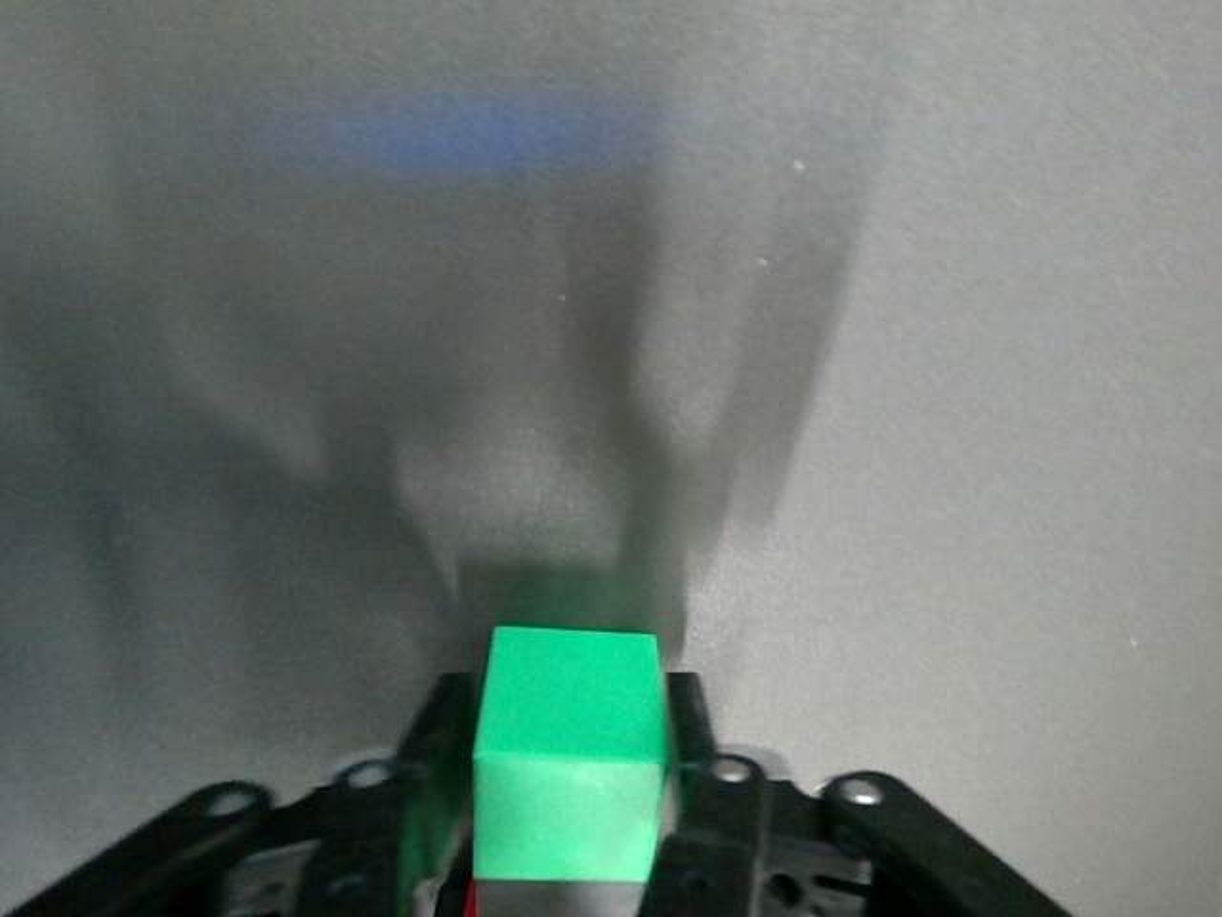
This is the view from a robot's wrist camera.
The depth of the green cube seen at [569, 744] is 125 mm.
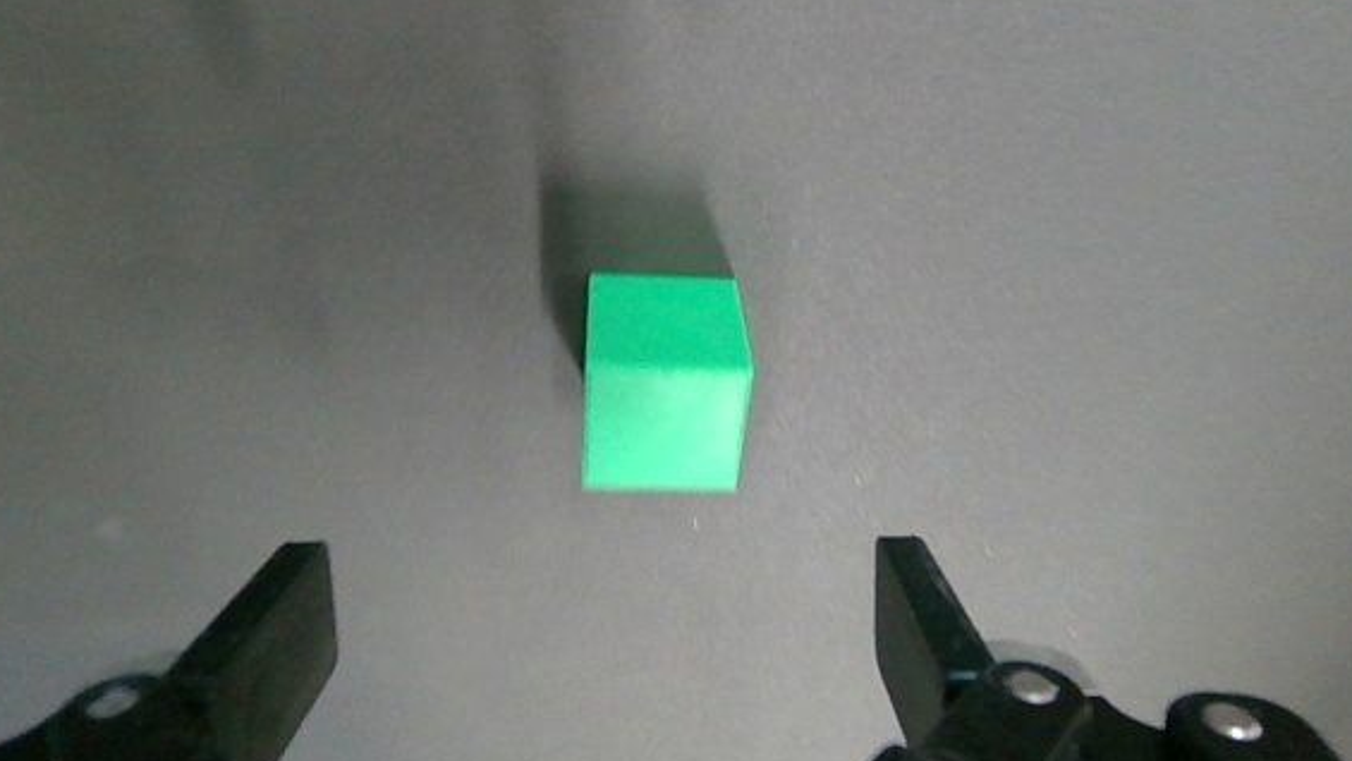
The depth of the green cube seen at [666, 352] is 192 mm.
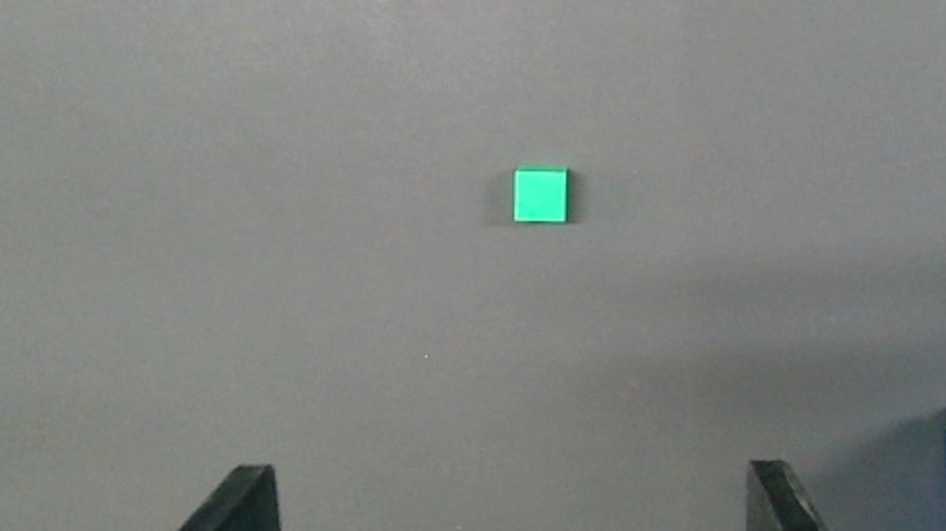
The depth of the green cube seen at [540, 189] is 557 mm.
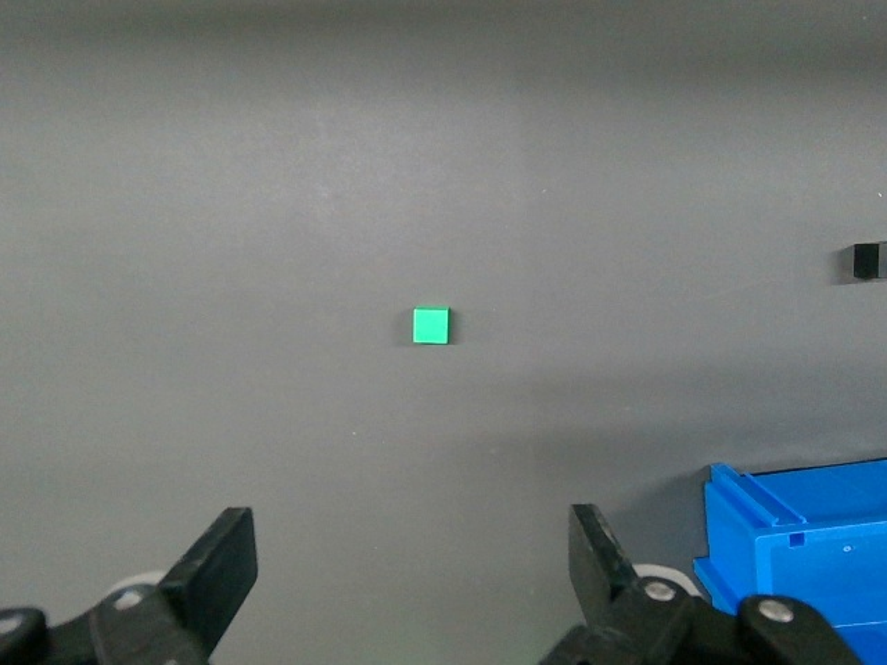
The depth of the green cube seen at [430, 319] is 558 mm.
